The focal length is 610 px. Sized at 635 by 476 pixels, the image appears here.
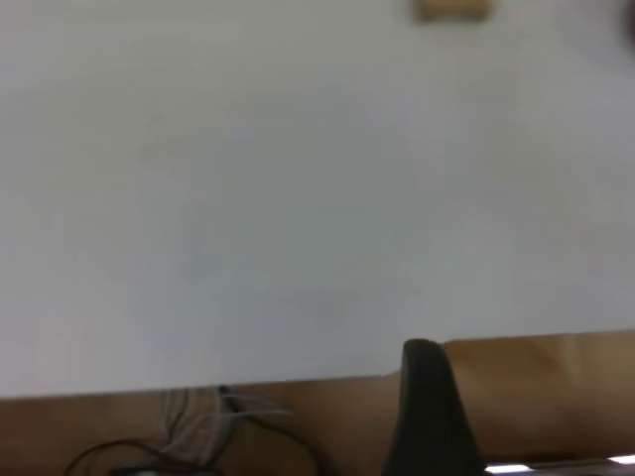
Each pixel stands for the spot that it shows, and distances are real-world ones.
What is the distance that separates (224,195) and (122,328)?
0.447ft

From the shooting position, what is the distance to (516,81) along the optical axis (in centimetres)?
52.5

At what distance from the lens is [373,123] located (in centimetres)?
52.2

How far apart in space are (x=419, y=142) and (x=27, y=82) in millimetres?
347

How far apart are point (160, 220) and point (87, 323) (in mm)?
101

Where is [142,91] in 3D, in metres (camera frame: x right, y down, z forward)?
(-0.159, -0.134, 0.535)

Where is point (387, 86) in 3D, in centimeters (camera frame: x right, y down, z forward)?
(5.5, -13.8, 52.8)

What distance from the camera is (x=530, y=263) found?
19.35 inches

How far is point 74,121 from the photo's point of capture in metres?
0.532

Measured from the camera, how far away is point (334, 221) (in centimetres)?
50.5

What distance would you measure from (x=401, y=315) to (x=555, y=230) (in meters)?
0.143

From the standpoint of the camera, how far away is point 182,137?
52.5cm

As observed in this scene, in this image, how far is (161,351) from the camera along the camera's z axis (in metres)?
0.488

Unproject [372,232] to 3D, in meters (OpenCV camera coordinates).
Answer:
(0.040, -0.010, 0.502)

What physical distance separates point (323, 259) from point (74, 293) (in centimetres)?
20.5

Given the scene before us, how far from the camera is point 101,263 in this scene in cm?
50.5

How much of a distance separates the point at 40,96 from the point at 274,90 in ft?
0.673

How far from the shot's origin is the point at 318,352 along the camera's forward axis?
0.483m
